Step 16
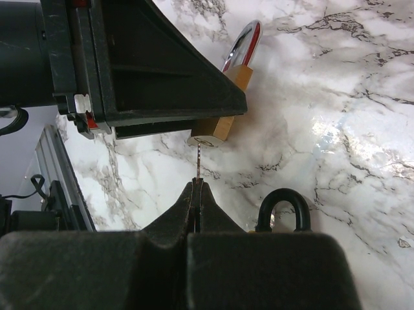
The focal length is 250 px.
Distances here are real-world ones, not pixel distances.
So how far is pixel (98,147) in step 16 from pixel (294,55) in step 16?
29.6 cm
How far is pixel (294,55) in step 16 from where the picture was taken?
18.0 cm
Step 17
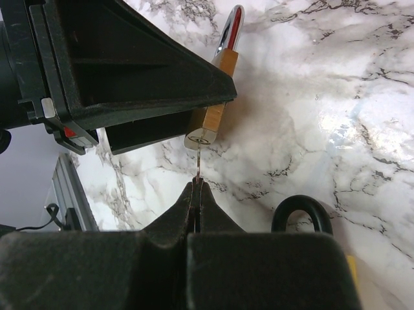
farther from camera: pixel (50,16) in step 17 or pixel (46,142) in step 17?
pixel (46,142) in step 17
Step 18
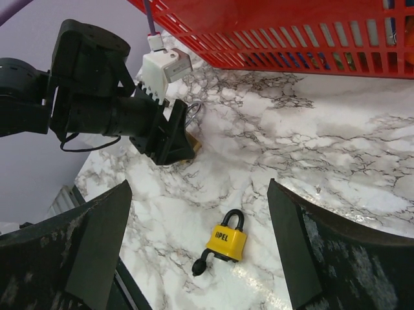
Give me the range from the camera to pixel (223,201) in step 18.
38.0 cm
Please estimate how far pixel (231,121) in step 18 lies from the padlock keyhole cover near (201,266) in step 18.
23.2 cm
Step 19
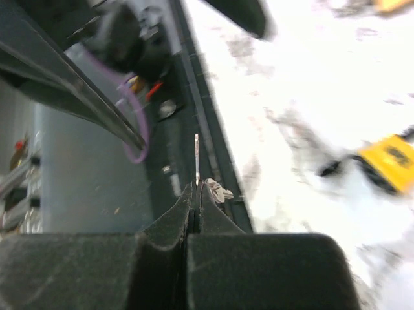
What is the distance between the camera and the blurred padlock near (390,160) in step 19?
21.7 cm
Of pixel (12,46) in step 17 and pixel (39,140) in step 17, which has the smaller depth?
pixel (12,46) in step 17
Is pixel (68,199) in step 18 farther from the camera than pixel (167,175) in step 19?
yep
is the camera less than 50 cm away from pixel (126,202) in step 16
yep
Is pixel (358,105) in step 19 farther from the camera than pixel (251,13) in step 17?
yep
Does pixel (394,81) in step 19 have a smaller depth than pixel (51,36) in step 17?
nope
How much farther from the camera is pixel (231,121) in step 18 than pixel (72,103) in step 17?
33.3 cm
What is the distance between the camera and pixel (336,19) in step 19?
29.5 cm
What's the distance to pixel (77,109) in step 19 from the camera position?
12.3 cm
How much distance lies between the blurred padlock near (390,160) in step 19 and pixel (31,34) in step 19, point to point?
25.8 cm
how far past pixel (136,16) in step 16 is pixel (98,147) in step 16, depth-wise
24.0 cm
